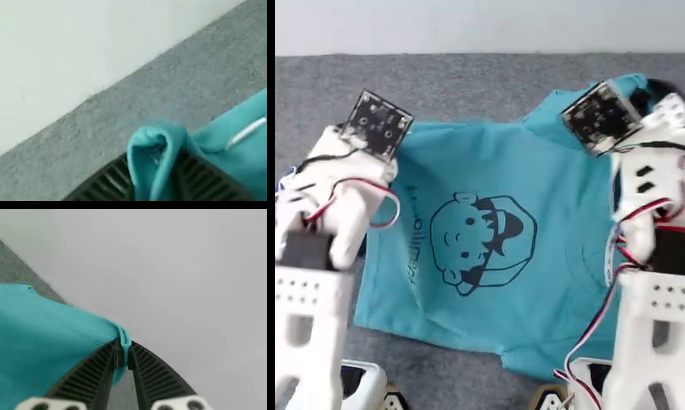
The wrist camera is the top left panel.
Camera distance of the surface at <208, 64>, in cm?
roughly 41.3 cm
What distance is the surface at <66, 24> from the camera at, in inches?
roughly 17.1 in
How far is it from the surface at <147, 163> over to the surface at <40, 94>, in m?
roughly 0.384 m
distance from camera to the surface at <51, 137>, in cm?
roughly 48.6 cm
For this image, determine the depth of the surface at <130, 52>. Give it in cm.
roughly 46.9 cm
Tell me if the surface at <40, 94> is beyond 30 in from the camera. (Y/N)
N
